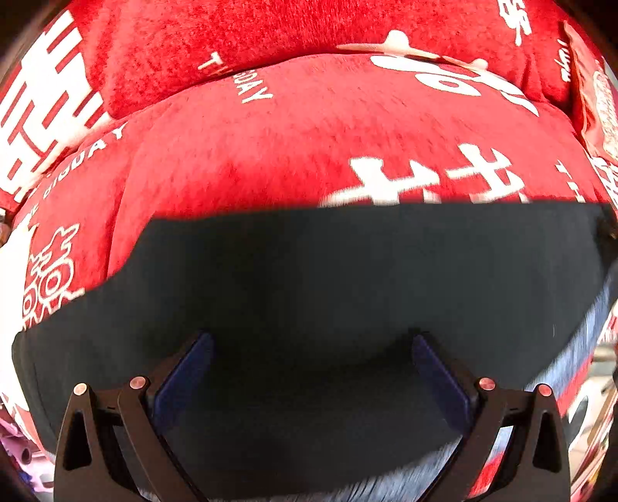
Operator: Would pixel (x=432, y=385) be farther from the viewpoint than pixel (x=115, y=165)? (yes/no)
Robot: No.
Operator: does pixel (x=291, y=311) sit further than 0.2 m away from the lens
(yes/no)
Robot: No.
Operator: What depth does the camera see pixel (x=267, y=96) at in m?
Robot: ~0.204 m.
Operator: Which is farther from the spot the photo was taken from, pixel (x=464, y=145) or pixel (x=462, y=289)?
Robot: Pixel (x=464, y=145).
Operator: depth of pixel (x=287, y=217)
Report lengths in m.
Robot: ~0.112 m.
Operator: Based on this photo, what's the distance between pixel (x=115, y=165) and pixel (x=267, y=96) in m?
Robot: ~0.213 m.
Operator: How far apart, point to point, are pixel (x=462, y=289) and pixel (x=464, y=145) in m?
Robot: ~0.148 m.
